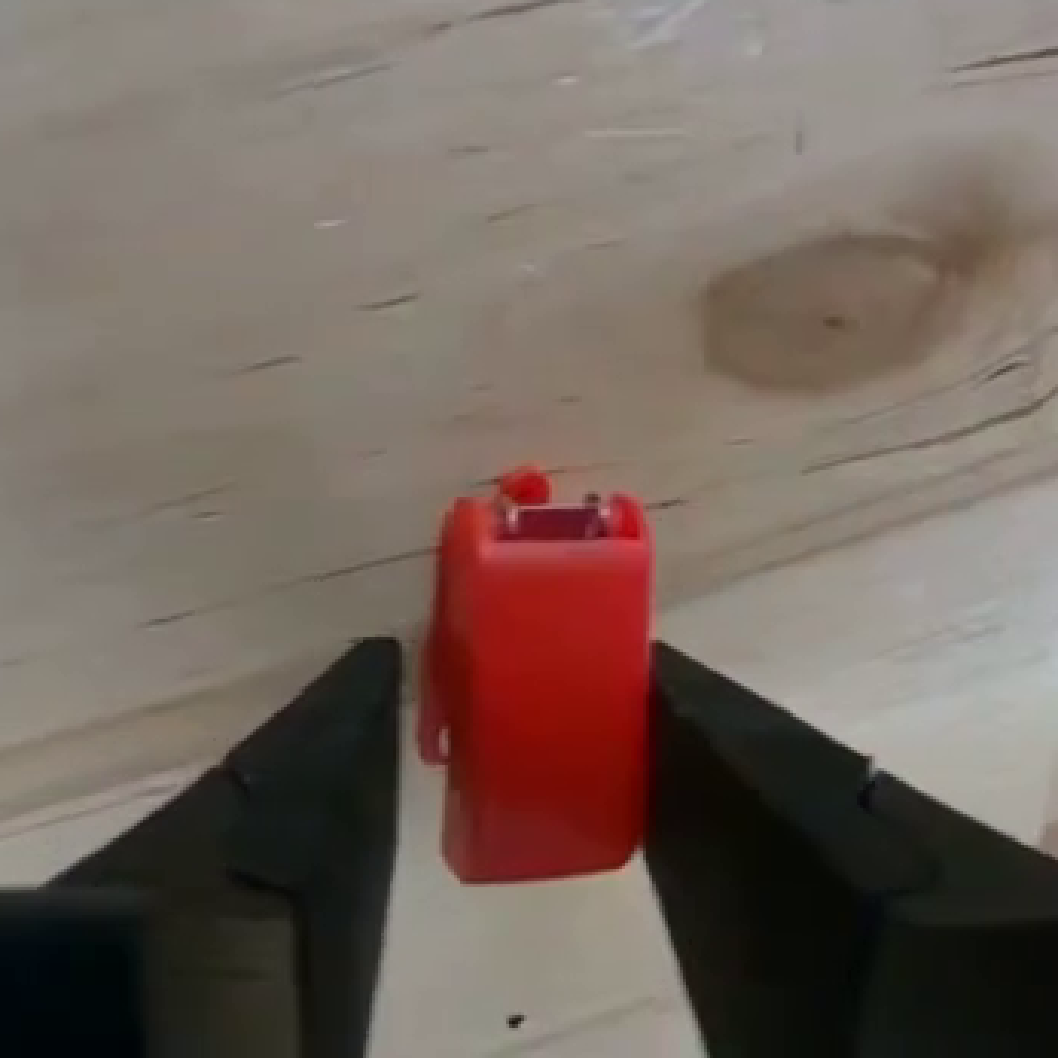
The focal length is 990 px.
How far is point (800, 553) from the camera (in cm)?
11.1
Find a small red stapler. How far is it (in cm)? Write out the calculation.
Position in the image: (541, 678)
Edges: (530, 881), (539, 469)
Apparent span = √((539 − 530)² + (881 − 469)²) = 412 px
Real span ≈ 3.9 cm
Distance from the camera = focal length × real span / apparent span = 990 × 3.9 / 412 = 9.4 cm
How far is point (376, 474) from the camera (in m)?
0.093
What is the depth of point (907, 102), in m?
0.085
